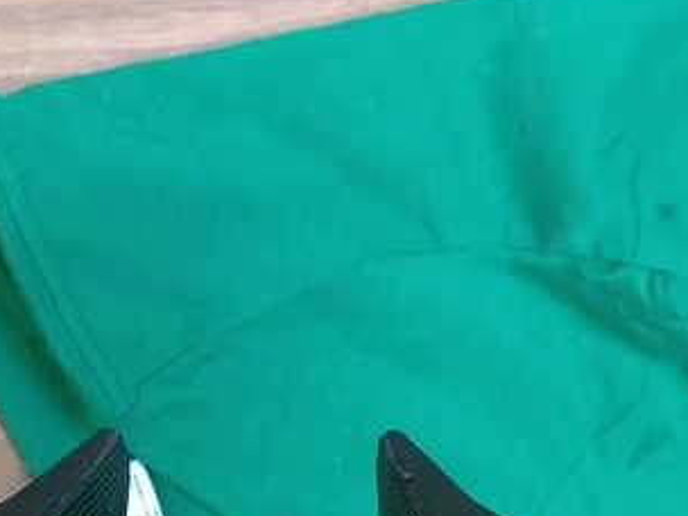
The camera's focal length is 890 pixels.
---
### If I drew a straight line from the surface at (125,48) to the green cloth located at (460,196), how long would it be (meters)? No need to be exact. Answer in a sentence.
The 3D distance between the surface at (125,48) and the green cloth located at (460,196) comes to 0.12 m.

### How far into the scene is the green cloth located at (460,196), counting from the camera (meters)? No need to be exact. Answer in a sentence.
Relative to the camera, the green cloth located at (460,196) sits at a depth of 0.30 m.

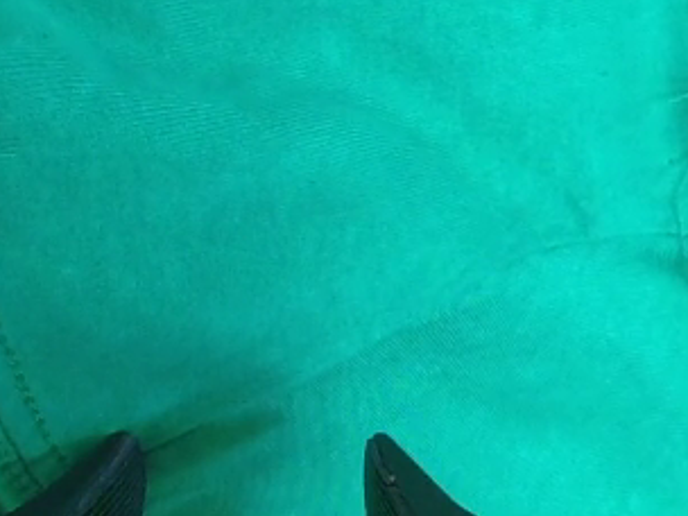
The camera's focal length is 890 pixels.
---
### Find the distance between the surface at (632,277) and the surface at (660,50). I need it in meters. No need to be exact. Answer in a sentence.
The distance of the surface at (632,277) from the surface at (660,50) is about 0.05 m.

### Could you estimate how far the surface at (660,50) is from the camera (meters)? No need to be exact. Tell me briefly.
The camera depth at the surface at (660,50) is 0.20 m.

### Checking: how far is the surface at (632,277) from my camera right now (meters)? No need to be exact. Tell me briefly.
The surface at (632,277) is at a depth of 0.21 m.

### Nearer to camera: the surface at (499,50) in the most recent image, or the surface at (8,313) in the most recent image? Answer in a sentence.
Weighing the surface at (499,50) in the most recent image against the surface at (8,313) in the most recent image for camera distance, the nearer is the surface at (8,313) in the most recent image.

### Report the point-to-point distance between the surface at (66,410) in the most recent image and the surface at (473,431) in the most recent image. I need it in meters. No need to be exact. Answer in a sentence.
The estimated distance from the surface at (473,431) in the most recent image to the surface at (66,410) in the most recent image is 0.09 m.

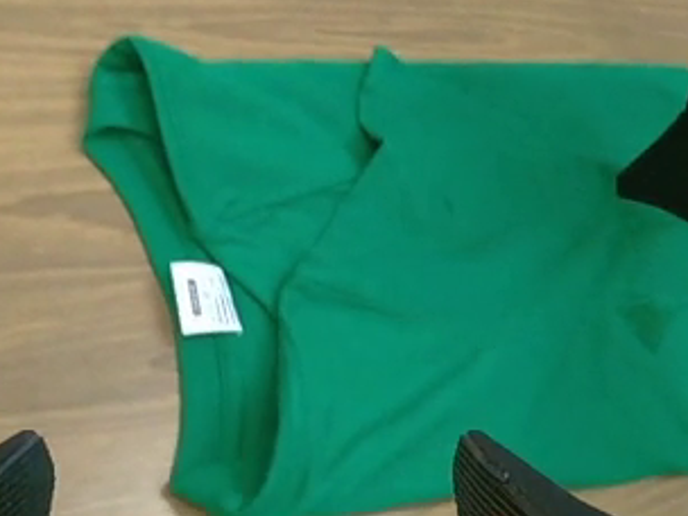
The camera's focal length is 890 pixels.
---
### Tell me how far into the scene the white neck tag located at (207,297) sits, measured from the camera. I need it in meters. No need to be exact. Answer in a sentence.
The estimated depth of the white neck tag located at (207,297) from the camera is 0.38 m.

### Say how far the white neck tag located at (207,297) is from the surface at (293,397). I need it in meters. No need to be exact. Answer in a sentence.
From the white neck tag located at (207,297) to the surface at (293,397) it is 0.06 m.

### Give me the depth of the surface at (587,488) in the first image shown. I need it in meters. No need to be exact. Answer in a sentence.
The distance from the camera to the surface at (587,488) in the first image shown is 0.32 m.

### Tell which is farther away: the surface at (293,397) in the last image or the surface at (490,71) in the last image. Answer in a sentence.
As for the surface at (293,397) in the last image and the surface at (490,71) in the last image, the farther away is the surface at (490,71) in the last image.

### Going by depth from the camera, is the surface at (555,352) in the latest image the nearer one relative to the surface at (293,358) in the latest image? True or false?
False.

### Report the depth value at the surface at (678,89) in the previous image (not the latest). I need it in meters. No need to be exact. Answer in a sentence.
The distance from the camera to the surface at (678,89) in the previous image (not the latest) is 0.21 m.

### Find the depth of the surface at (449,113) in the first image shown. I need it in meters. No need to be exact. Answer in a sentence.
From the lens, the surface at (449,113) in the first image shown is about 0.30 m away.

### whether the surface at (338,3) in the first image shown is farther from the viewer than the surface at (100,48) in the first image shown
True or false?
True.

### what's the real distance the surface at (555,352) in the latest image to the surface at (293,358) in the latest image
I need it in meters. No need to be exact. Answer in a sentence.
The real-world distance between the surface at (555,352) in the latest image and the surface at (293,358) in the latest image is approximately 0.15 m.

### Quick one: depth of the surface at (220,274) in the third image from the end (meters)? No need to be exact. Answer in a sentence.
The distance between the camera and the surface at (220,274) in the third image from the end comes out to 0.26 m.

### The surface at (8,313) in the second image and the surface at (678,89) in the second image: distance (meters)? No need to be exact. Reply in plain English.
Straight-line distance, the surface at (8,313) in the second image to the surface at (678,89) in the second image: 0.15 m.

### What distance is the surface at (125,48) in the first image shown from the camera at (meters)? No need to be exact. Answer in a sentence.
Relative to the camera, the surface at (125,48) in the first image shown sits at a depth of 0.25 m.

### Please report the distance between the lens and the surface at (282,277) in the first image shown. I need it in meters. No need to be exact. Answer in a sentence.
The camera is separated from the surface at (282,277) in the first image shown by 0.27 m.

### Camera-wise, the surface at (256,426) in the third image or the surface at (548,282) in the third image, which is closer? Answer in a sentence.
The nearer to the camera, of the surface at (256,426) in the third image and the surface at (548,282) in the third image, is the surface at (256,426) in the third image.

